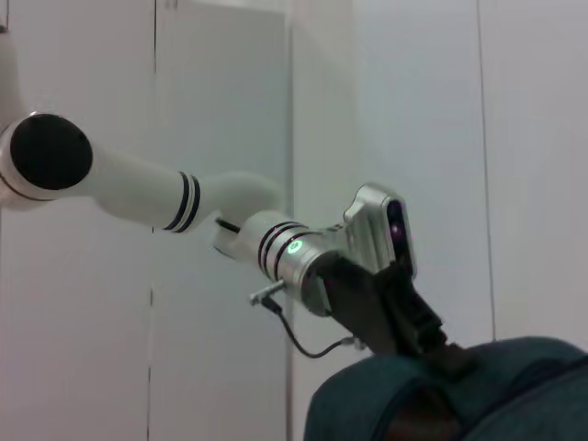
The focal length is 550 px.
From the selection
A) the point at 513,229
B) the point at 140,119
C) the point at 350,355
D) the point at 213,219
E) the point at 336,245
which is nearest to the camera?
the point at 336,245

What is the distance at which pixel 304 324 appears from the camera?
4.318 ft

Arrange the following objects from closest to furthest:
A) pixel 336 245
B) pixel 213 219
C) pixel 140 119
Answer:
pixel 336 245
pixel 213 219
pixel 140 119

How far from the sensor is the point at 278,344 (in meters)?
1.390

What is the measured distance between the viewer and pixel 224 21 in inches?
57.29

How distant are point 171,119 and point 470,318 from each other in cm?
92.6

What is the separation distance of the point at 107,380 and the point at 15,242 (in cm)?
38.6

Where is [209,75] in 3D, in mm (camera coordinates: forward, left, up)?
(1429, 233, 375)

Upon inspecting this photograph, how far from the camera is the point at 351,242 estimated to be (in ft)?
1.420

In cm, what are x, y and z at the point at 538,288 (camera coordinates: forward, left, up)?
(66.6, -28.3, -7.9)

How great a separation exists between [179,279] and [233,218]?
879 millimetres

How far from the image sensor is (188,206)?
51.2 centimetres

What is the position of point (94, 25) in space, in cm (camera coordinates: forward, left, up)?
(140.0, 51.3, 49.1)

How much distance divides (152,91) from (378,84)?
0.658 meters

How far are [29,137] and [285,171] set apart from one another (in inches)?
40.59

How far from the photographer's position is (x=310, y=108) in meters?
1.285

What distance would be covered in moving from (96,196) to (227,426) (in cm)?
102.6

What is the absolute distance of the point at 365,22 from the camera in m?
1.036

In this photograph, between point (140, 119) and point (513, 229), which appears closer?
point (513, 229)

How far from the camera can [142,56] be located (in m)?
1.407

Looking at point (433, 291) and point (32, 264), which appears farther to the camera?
point (32, 264)

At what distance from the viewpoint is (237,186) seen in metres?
0.527

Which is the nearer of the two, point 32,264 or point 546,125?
point 546,125
